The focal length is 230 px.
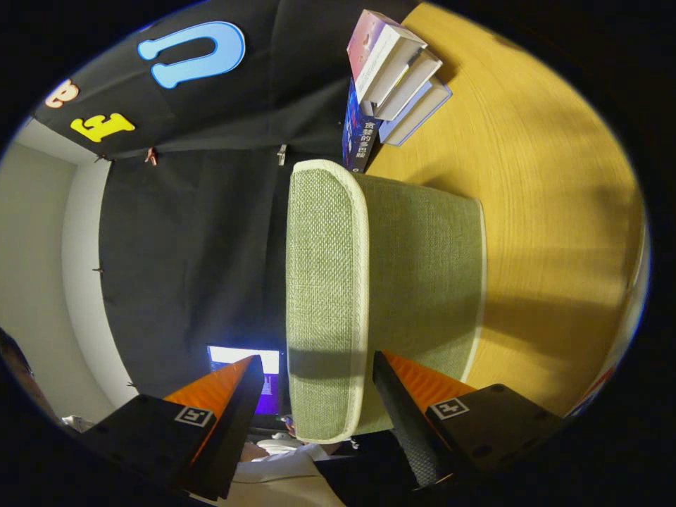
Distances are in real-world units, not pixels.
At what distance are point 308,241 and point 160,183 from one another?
51.17 inches

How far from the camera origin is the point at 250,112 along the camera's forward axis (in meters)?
0.77

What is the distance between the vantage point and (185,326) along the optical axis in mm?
978

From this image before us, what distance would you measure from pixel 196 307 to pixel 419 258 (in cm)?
116.4

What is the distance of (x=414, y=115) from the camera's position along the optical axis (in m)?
0.26

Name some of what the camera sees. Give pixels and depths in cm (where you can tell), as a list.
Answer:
- green fabric storage box (382, 282): 15.8 cm
- lit screen (241, 355)
- yellow wooden table (551, 211)
- white sleeve (284, 468)

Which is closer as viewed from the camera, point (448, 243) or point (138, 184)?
point (448, 243)

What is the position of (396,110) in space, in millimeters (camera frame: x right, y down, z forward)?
(90, -239, 267)

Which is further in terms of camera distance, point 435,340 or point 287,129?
point 287,129

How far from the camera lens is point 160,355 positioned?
0.95 m

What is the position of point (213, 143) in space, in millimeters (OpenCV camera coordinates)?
(-611, -650, 915)

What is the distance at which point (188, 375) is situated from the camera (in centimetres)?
97.6

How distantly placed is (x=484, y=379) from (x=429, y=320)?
112 millimetres

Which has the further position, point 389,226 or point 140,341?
point 140,341

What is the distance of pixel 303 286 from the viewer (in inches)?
5.55

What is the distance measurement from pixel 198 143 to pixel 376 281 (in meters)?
1.24

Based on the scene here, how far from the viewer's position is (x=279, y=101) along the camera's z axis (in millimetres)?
724

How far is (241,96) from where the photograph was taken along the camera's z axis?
2.112 feet
